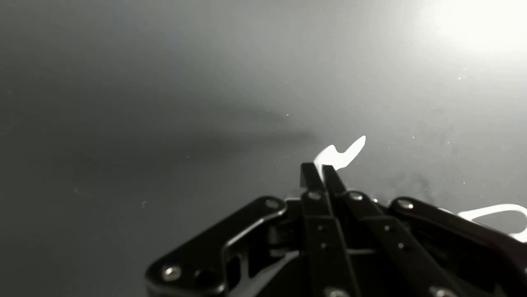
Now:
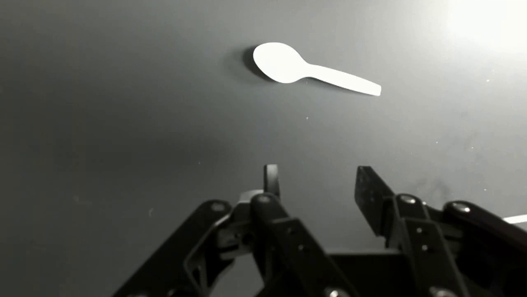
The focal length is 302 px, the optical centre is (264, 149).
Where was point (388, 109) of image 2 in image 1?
[364, 106]
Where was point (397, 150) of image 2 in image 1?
[375, 145]
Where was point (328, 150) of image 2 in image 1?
[308, 145]
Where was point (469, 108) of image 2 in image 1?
[443, 105]
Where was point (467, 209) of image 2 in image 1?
on the gripper
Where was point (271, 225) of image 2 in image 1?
on the gripper
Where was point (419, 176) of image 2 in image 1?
[398, 170]
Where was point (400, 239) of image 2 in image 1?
on the gripper
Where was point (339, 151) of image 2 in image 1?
[319, 146]
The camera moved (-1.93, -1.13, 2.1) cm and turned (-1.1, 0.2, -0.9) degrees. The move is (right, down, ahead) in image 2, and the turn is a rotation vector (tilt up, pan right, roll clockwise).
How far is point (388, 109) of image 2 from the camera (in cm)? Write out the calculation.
In image 1: (364, 106)
Lens distortion: small
Without the rotation = (364, 106) rotated by (1.1, -0.2, 0.9) degrees = (364, 102)
Disparity in x = 364 - 388 = -24 px
Pixels from centre = 364 - 264 = 100 px
Depth = (focal length · move right - pixels from centre · move ahead) / disparity = (302 · (-1.93) - 100 · 2.1) / (-24) = (-582.86 - 210) / (-24) = -792.86 / (-24) = 33.0 cm
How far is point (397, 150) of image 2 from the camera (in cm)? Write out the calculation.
In image 1: (375, 145)
Lens distortion: small
Without the rotation = (375, 145) rotated by (1.1, -0.2, 0.9) degrees = (374, 141)
Disparity in x = 374 - 397 = -23 px
Pixels from centre = 374 - 264 = 110 px
Depth = (focal length · move right - pixels from centre · move ahead) / disparity = (302 · (-1.93) - 110 · 2.1) / (-23) = (-582.86 - 231) / (-23) = -813.86 / (-23) = 35.4 cm
